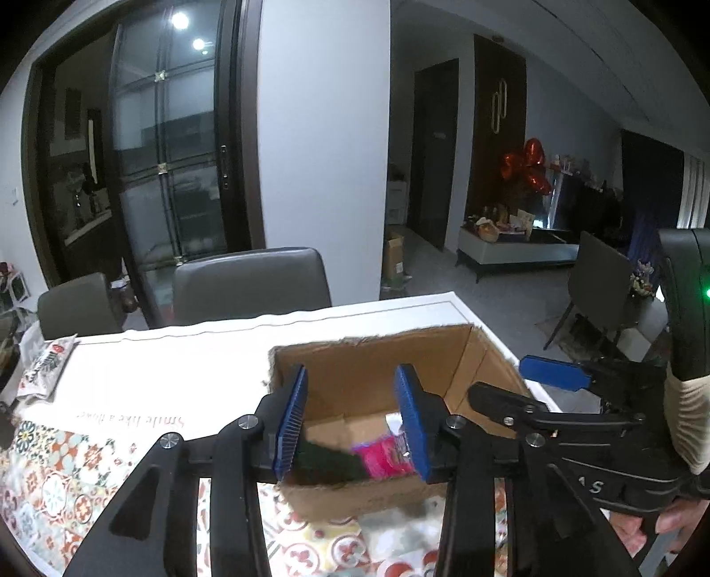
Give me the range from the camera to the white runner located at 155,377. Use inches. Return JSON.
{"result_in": 15.5}

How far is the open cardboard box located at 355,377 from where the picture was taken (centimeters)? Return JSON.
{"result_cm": 30.6}

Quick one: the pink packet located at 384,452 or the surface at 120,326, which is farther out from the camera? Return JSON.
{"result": "surface at 120,326"}

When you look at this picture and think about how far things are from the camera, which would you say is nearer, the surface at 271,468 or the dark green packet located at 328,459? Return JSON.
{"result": "surface at 271,468"}

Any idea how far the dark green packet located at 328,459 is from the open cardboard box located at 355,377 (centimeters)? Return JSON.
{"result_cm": 10.7}

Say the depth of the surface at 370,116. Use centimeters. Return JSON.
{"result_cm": 103.2}

